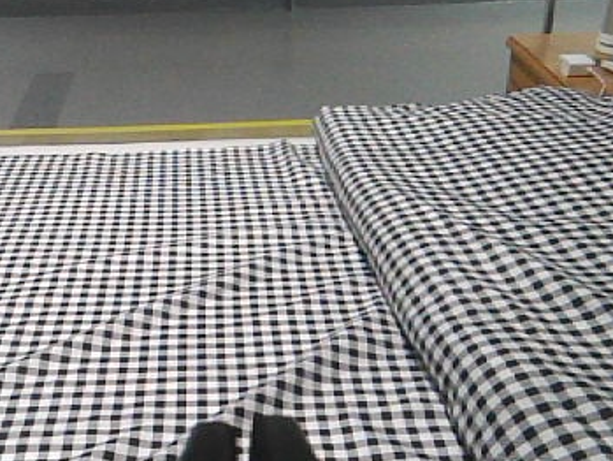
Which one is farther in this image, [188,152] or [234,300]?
[188,152]

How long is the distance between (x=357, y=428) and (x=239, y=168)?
65.9 centimetres

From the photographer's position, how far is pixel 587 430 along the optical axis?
679 millimetres

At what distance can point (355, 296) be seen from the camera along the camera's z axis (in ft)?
3.351

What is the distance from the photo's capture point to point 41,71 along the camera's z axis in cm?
366.9

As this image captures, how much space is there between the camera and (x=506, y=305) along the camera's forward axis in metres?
0.862

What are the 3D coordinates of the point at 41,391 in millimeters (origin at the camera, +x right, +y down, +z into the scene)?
(-265, 161, 849)

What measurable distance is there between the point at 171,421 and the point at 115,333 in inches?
6.71

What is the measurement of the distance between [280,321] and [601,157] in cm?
50.0

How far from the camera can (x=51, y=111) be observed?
3217 mm

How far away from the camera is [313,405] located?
83.8 centimetres

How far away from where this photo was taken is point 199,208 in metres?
1.247

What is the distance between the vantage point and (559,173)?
1.148 meters

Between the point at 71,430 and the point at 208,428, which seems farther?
the point at 71,430

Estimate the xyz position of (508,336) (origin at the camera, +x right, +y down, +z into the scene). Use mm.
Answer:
(184, 98, 809)

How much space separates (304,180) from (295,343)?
0.447m

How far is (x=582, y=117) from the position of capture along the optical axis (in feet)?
4.324

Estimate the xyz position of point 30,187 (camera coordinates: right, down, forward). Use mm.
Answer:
(-425, -67, 1318)

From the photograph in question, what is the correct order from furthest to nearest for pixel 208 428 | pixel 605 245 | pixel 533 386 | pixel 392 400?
1. pixel 605 245
2. pixel 392 400
3. pixel 533 386
4. pixel 208 428

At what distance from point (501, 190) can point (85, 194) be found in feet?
1.988

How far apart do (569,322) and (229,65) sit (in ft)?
10.054

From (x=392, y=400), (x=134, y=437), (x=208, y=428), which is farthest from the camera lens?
(x=392, y=400)

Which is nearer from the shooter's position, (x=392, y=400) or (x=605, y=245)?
(x=392, y=400)
